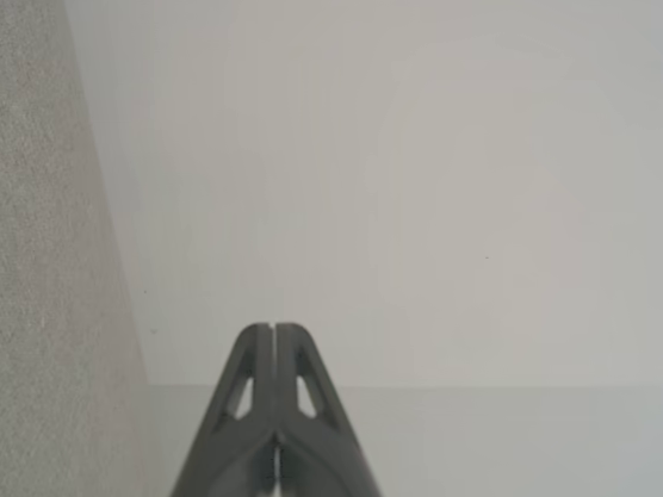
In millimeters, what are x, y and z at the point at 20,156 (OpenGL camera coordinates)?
(-144, 43, -259)

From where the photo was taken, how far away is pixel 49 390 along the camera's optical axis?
0.287 m

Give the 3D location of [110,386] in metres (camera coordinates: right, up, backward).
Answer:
(-0.154, -0.096, -0.397)

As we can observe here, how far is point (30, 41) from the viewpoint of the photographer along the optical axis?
27.3 centimetres

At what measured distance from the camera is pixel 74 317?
32.1 centimetres

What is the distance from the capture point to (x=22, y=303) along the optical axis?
25.7cm

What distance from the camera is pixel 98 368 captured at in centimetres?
36.8

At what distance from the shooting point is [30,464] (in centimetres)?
26.6

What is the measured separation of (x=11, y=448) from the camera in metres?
0.247

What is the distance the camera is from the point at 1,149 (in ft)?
0.790

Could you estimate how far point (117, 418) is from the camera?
0.409 meters
